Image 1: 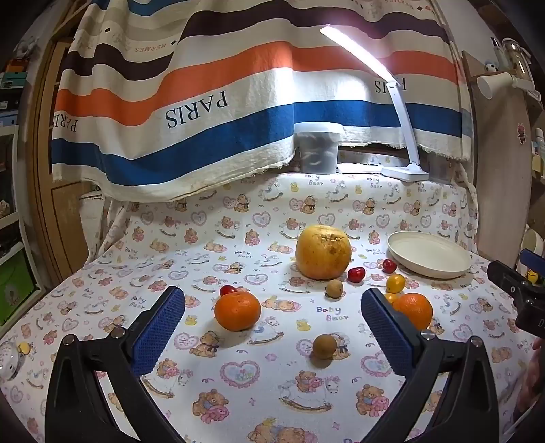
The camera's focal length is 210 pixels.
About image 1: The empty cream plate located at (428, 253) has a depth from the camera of 34 cm.
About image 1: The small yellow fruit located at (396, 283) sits 25 cm from the camera.
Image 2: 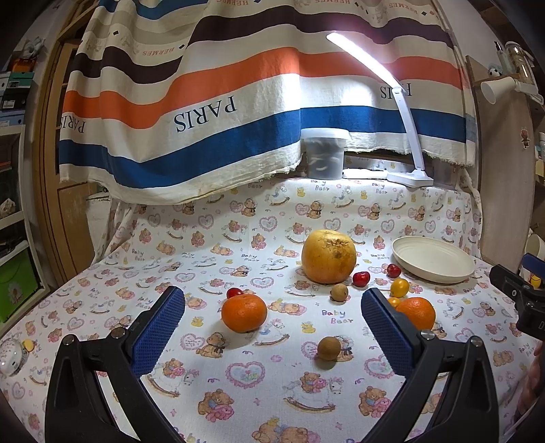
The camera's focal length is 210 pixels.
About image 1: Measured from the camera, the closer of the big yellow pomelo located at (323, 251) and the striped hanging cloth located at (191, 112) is the big yellow pomelo.
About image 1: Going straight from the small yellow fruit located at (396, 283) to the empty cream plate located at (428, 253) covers 18 cm.
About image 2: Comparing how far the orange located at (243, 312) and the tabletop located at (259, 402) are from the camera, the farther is the orange.
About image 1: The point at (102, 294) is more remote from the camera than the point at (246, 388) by 11 cm.
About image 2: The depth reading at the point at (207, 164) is 36 cm.
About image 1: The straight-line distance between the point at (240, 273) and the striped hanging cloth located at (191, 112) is 30 cm.
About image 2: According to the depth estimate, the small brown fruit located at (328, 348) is 17 cm from the camera.
